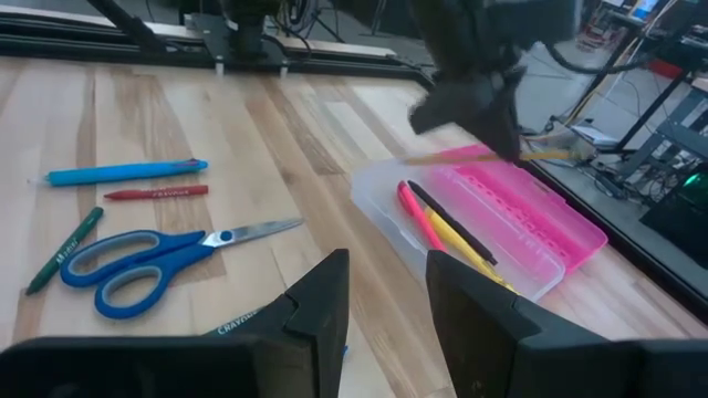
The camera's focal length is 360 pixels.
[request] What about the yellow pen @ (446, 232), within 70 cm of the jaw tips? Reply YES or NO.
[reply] YES
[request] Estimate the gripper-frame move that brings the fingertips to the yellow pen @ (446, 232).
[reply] 8.8 cm right, then 11.4 cm down, then 26.1 cm forward
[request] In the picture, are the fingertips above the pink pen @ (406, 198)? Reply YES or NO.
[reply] NO
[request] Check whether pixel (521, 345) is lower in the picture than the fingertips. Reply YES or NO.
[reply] YES
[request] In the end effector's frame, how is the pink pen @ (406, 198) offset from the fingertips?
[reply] 4.9 cm right, then 9.0 cm down, then 30.4 cm forward
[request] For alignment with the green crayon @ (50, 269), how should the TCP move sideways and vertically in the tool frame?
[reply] 23.2 cm left, then 8.0 cm down
